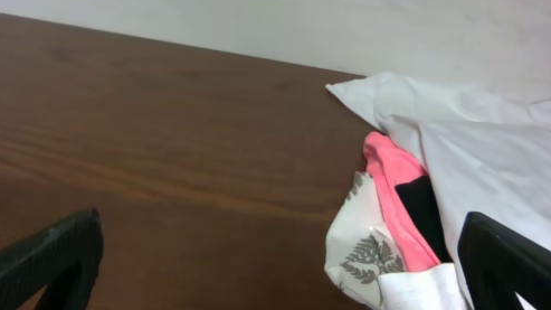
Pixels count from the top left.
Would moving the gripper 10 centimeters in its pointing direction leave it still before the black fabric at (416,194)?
Yes
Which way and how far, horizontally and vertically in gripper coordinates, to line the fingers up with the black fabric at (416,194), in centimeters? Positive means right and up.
12.2, -13.7
